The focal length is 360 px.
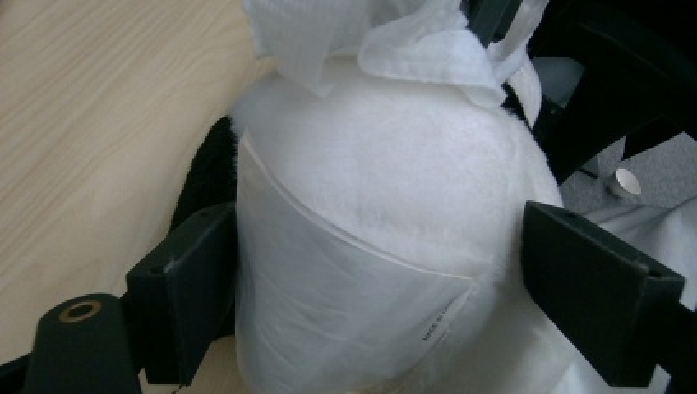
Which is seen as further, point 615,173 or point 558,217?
point 615,173

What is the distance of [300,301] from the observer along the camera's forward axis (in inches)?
3.18

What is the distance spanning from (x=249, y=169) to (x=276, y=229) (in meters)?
0.016

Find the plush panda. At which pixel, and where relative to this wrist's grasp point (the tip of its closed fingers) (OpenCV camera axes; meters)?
(395,189), offset (0.001, -0.009, -0.033)

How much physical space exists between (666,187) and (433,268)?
71.93 inches

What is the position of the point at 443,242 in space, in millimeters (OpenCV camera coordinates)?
(22, 10, 82)

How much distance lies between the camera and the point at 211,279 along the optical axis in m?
0.080

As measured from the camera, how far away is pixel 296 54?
0.265 feet

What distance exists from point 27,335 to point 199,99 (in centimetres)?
15.0

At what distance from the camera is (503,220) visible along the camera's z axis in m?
0.091

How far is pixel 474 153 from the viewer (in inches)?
3.40

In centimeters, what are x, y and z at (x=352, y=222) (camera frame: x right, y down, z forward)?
(0.1, 0.5, 7.7)

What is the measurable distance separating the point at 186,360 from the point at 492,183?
0.079m

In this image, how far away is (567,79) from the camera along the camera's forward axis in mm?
1416

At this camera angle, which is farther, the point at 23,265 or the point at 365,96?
the point at 23,265

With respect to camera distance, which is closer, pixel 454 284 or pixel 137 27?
pixel 454 284

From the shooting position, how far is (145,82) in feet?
0.729

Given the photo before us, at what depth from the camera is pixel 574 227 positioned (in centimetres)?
7.9
